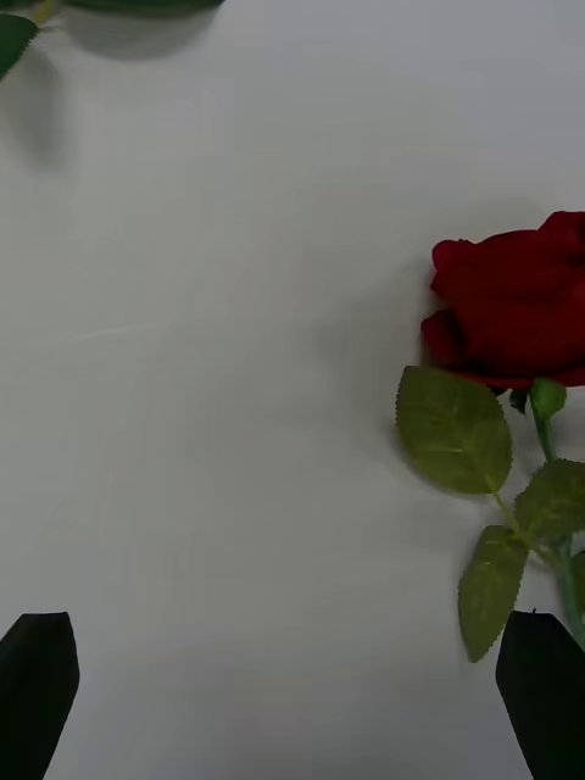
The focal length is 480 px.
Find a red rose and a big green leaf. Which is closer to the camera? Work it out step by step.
Red rose: at (514, 310), depth: about 17.2 cm
Big green leaf: at (451, 432), depth: about 20.0 cm
Depths: 17.2 < 20.0
Closer: red rose
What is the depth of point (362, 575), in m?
0.203
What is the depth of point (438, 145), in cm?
23.9
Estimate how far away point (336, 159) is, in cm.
22.5
